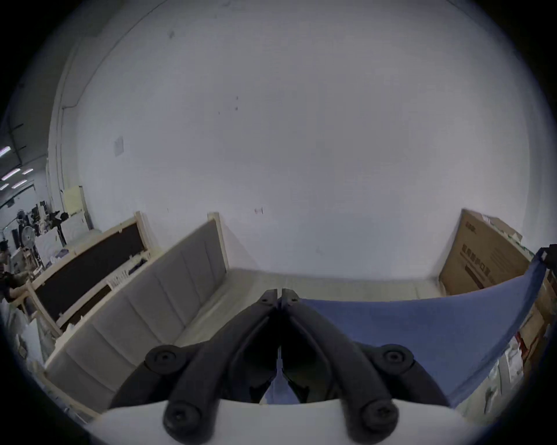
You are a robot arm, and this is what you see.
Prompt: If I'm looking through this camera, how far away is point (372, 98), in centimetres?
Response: roughly 52.0 centimeters

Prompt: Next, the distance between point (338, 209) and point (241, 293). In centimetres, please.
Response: roughly 68.1 centimeters

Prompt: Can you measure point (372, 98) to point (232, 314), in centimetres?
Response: roughly 120.8 centimeters

